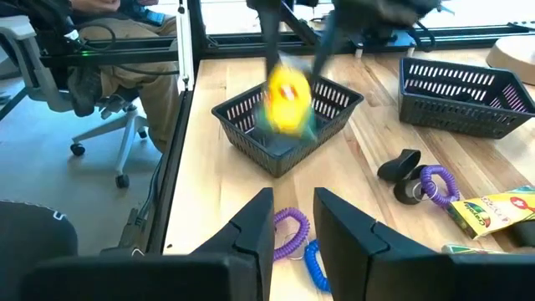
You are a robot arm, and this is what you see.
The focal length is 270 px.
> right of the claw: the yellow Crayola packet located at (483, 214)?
Yes
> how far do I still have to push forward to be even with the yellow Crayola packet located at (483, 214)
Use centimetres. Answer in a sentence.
In the gripper's forward direction, the gap from the tips to the yellow Crayola packet located at (483, 214) measures 12 centimetres.
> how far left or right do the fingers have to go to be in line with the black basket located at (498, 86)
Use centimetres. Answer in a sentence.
The side offset from the fingertips to the black basket located at (498, 86) works out to 32 centimetres to the right.
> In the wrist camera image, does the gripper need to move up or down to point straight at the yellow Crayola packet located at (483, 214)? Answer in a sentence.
To point right at the yellow Crayola packet located at (483, 214), the image-frame shift for the gripper is down.
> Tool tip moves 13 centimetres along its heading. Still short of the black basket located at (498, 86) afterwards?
Yes
